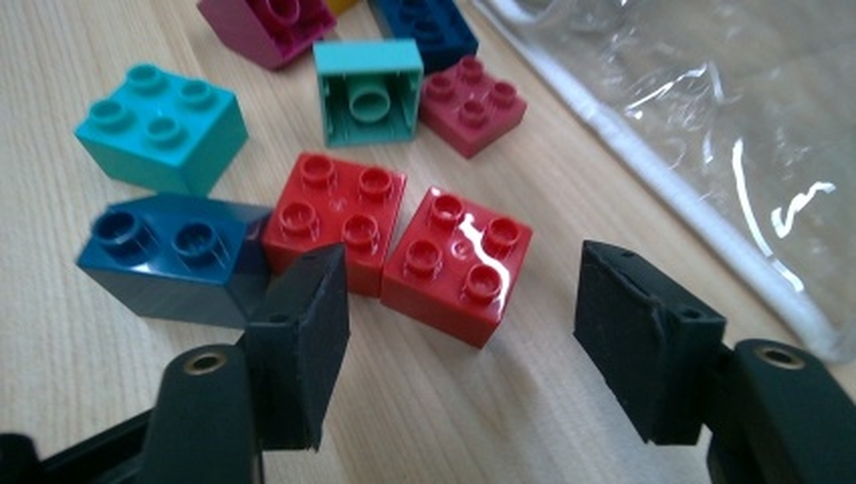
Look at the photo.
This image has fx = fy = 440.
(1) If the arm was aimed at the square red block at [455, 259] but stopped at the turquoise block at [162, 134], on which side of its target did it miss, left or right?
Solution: left
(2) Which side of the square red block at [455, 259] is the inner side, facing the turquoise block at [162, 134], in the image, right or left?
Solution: left
